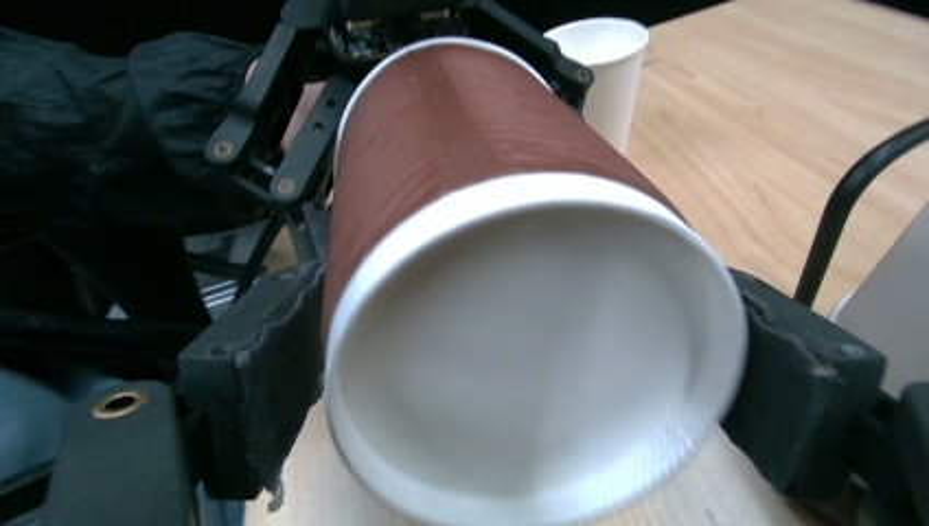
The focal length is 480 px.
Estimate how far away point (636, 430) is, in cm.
8.8
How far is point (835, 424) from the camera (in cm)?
6.4
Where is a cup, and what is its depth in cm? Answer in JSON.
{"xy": [533, 314], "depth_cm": 7.5}
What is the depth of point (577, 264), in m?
0.07
